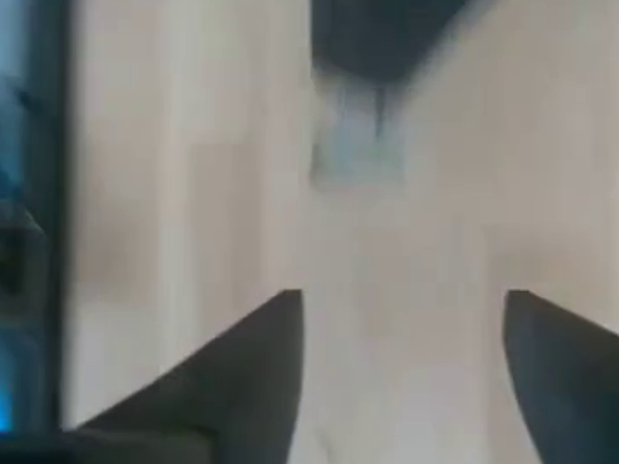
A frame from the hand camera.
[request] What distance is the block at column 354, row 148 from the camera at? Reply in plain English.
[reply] About 23.6 cm from the camera.
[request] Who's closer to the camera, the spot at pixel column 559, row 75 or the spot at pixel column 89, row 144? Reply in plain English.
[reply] The spot at pixel column 559, row 75 sits closer.
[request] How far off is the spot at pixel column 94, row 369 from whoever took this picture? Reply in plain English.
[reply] It's 26.4 cm away.
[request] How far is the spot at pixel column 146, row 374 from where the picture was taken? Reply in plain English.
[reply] Around 25.5 cm.
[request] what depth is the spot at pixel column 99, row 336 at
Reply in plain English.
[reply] The camera is 26.5 cm from the spot at pixel column 99, row 336.
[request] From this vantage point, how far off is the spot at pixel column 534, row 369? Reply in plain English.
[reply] The camera is 9.1 cm from the spot at pixel column 534, row 369.
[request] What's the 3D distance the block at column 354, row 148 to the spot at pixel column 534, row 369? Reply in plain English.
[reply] That's roughly 15.8 cm.
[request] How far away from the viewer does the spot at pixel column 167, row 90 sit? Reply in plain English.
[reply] Roughly 26.6 cm from the viewpoint.
